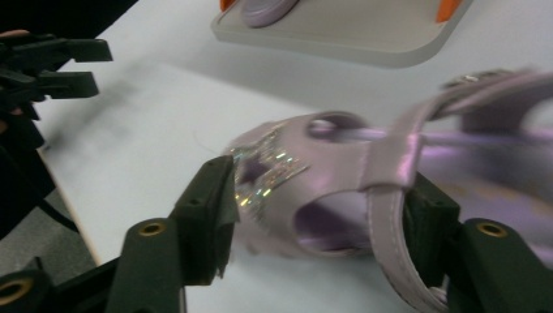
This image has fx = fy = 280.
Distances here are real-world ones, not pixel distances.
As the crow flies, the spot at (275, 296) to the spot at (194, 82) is 22.0 centimetres.
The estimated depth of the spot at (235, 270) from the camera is 15.8 centimetres.
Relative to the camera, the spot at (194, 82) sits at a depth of 28.6 centimetres.
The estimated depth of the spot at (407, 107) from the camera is 16.9 centimetres.
